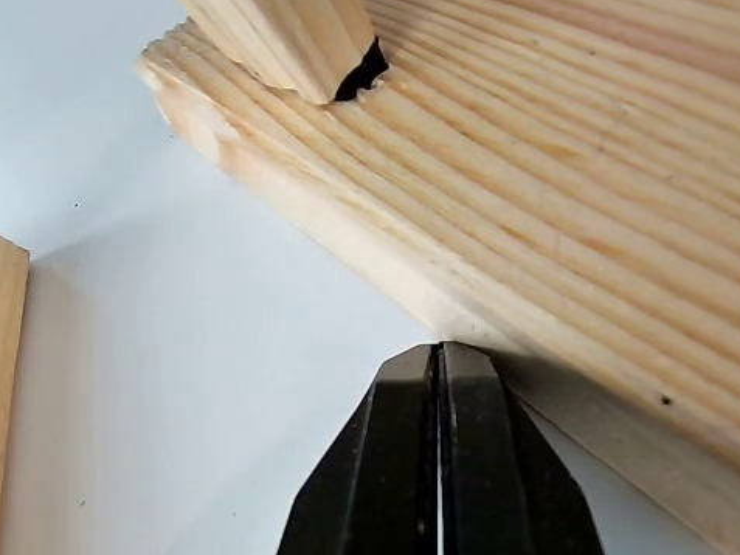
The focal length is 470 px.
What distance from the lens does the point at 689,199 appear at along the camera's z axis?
73mm

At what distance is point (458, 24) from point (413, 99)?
0.080 feet

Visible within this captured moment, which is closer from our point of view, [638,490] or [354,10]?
[638,490]

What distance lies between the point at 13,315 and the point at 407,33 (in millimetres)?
121

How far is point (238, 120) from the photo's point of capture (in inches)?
4.67

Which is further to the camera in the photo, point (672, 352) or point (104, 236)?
point (104, 236)

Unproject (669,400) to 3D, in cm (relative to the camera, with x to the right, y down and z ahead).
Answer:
(4.2, 1.7, 6.0)

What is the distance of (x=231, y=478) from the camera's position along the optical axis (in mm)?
95

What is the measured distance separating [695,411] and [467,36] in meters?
0.09

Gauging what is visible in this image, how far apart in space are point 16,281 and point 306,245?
80 mm

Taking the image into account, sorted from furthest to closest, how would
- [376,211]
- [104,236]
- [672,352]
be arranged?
[104,236]
[376,211]
[672,352]

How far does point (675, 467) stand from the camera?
65 mm

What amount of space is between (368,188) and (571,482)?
65 mm

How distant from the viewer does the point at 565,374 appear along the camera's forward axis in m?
0.07

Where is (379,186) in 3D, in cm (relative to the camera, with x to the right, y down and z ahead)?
(0.2, -1.8, 9.5)

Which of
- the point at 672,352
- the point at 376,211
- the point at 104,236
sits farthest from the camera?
the point at 104,236

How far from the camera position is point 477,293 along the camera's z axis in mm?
79

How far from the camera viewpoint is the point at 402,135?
0.332 ft

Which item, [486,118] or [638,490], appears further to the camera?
[486,118]

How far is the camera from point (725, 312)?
2.46 inches

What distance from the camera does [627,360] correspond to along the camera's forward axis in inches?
2.48

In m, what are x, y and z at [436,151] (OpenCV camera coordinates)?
(0.014, -0.025, 0.096)

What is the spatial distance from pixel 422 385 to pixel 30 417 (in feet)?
0.31
